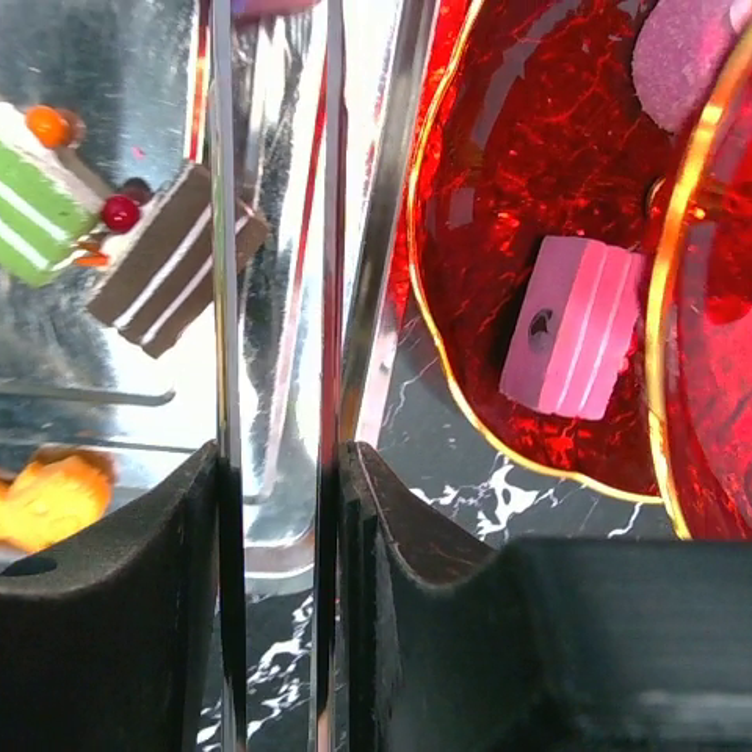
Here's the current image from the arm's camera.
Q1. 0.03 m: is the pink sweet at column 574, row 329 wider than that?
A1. Yep

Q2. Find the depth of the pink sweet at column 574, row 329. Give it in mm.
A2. 225 mm

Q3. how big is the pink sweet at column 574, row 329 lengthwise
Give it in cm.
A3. 6.4 cm

